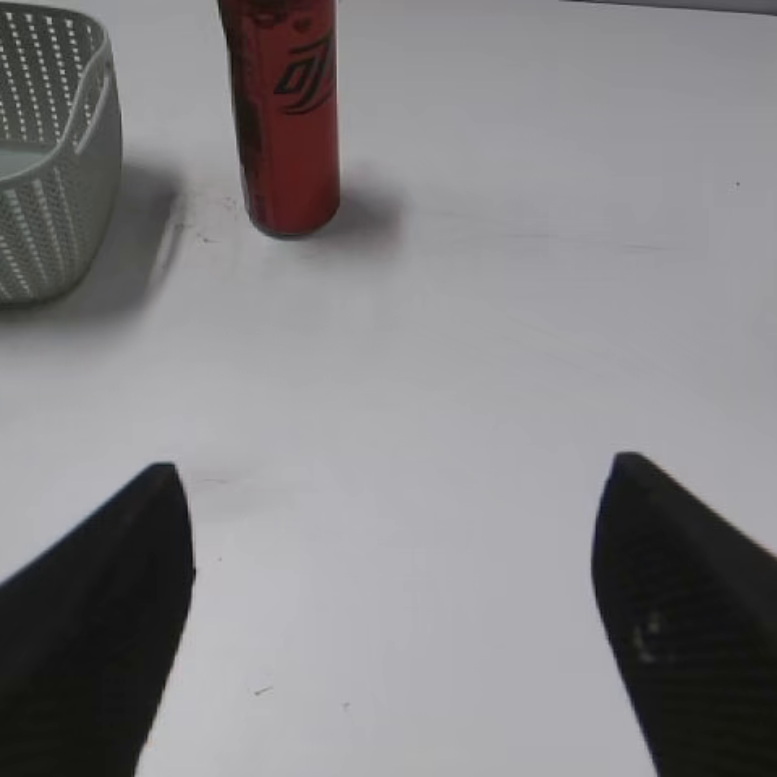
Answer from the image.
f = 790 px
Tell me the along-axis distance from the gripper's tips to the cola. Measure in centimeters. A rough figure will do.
31
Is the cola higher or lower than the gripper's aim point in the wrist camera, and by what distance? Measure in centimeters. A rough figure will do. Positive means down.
-2
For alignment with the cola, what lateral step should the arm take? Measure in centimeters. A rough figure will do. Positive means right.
-5
